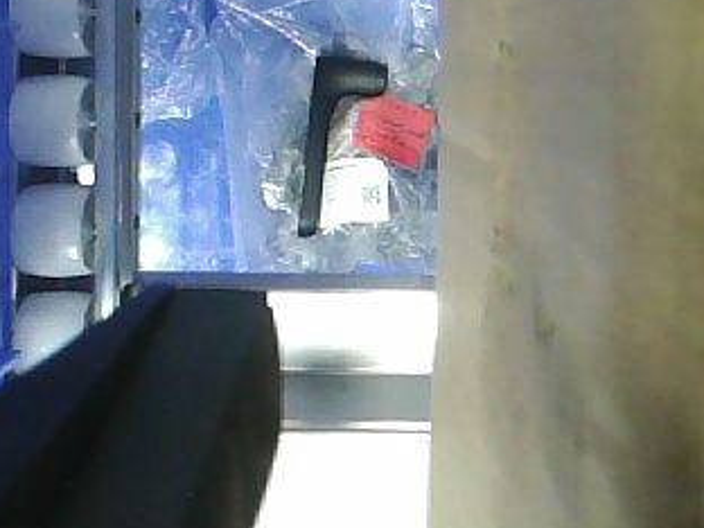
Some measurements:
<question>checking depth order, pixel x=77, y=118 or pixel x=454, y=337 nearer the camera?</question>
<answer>pixel x=454, y=337</answer>
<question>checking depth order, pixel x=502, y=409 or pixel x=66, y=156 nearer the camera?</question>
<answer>pixel x=502, y=409</answer>
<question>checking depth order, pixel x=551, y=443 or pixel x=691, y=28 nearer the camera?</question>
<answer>pixel x=691, y=28</answer>
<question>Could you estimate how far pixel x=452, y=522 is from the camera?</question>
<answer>around 197 millimeters</answer>
